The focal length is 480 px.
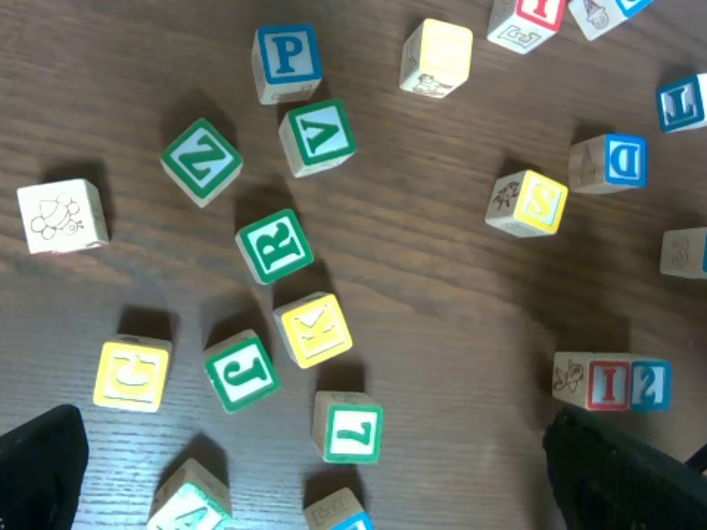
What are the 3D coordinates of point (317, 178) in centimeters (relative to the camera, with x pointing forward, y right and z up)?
(27.6, -2.1, 5.0)

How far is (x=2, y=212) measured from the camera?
0.226m

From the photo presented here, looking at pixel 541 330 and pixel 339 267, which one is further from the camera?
pixel 541 330

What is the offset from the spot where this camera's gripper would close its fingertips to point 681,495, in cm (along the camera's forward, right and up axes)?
(-2.9, 5.2, 0.4)

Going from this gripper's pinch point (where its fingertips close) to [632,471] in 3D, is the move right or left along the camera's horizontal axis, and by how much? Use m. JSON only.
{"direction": "right", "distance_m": 0.050}

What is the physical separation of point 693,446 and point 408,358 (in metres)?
0.226

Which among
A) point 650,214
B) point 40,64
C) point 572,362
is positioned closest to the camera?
point 40,64

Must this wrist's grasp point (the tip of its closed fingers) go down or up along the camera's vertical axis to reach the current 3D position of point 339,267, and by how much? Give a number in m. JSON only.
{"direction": "up", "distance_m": 0.033}

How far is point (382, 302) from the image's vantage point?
0.286 m

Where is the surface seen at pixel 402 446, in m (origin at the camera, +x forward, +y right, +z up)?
(0.289, 0.029, -0.109)

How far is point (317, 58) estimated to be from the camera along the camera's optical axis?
0.246 m

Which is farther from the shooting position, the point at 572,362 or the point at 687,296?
the point at 687,296

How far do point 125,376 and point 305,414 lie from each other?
10.2 cm

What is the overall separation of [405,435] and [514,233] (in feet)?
0.461

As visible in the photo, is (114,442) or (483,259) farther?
(483,259)

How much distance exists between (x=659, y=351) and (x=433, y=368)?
169 millimetres

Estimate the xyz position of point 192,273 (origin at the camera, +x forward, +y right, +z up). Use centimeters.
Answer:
(25.4, -8.8, -0.4)

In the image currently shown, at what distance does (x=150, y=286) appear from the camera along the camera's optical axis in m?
0.247

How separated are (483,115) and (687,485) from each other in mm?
274

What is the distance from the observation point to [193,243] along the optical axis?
10.01 inches

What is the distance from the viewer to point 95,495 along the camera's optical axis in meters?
0.237

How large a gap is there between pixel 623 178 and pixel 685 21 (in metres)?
0.152

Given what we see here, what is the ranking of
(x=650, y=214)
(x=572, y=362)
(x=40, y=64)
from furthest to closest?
(x=650, y=214) → (x=572, y=362) → (x=40, y=64)

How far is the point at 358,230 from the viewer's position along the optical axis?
28.2 centimetres

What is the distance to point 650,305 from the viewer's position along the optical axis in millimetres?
345

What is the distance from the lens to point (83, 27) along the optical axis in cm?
23.9

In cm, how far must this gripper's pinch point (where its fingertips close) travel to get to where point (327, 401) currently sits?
16.2
